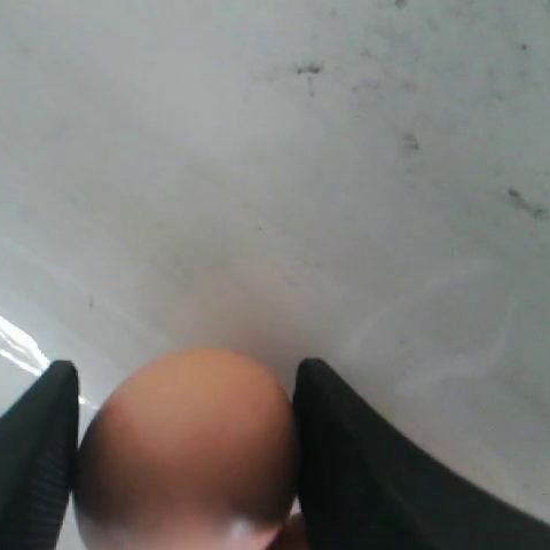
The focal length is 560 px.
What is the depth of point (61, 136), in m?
0.129
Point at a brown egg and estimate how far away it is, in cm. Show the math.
Position in the image: (187, 453)
Edges: (80, 449), (296, 449)
Span in pixels = 296 - 80 = 216 px
Real span ≈ 3.8 cm
Distance = focal length × real span / span in pixels = 560 × 3.8 / 216 = 9.9 cm
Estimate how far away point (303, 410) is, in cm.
10.9
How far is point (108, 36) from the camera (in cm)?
11.6
